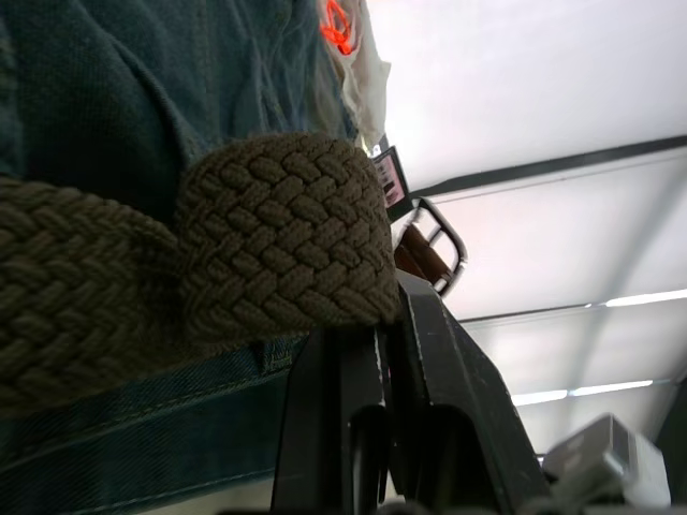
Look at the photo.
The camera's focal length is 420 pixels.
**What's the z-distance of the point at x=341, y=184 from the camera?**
7.1 cm

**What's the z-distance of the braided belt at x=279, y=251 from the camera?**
6.6 cm

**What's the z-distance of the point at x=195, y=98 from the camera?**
17.6 cm

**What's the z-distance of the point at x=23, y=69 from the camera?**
9.8 cm

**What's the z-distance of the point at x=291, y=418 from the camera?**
6.1 cm

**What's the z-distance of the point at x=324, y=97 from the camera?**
45.0 cm

